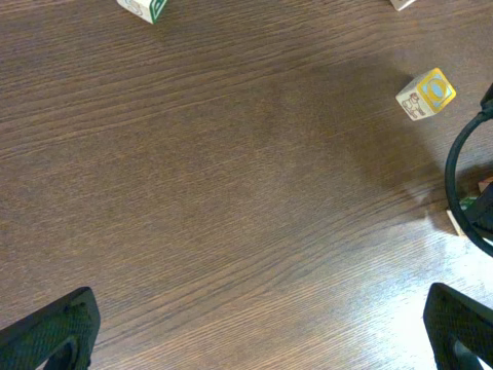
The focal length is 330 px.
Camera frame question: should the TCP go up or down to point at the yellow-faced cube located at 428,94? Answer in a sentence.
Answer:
Go up.
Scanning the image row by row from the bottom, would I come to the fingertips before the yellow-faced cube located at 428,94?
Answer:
Yes.
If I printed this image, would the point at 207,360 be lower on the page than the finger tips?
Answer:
Yes.
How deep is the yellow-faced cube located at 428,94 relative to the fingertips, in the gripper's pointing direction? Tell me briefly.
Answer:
222 mm.
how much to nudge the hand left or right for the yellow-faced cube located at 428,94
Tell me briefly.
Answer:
Should be 142 mm right.
